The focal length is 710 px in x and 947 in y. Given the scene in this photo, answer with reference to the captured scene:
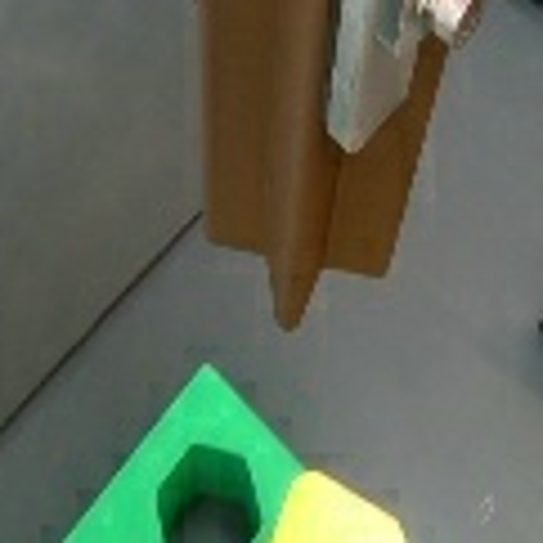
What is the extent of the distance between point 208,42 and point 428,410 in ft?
1.09

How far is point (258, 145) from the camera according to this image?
157 millimetres

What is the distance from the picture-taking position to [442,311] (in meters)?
0.47

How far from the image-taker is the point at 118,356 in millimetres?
449

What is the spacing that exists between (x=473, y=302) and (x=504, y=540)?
0.12m

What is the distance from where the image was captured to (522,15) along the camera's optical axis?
23.77 inches

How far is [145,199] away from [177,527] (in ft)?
0.52

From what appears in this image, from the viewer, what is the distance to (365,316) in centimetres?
46.8

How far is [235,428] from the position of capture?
14.83 inches

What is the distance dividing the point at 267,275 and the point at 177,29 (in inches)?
5.55

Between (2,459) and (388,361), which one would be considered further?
(388,361)

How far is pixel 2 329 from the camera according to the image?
0.41 metres

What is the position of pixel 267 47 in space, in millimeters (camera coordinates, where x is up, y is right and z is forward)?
(34, -1, 141)

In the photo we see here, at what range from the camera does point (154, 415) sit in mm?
433

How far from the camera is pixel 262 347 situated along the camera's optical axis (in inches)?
17.93

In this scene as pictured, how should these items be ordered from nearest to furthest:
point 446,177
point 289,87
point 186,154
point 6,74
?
point 289,87
point 6,74
point 186,154
point 446,177

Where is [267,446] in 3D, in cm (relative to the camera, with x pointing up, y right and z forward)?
(-6.7, -0.3, 37.3)

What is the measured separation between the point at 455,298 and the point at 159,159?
0.21 m

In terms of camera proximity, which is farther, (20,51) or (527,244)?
(527,244)

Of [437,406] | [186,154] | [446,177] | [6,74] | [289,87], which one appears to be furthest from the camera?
[446,177]

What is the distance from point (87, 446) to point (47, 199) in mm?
114

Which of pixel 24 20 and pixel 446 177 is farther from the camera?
pixel 446 177

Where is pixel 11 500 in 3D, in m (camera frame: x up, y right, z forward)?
(-0.097, -0.149, 0.407)
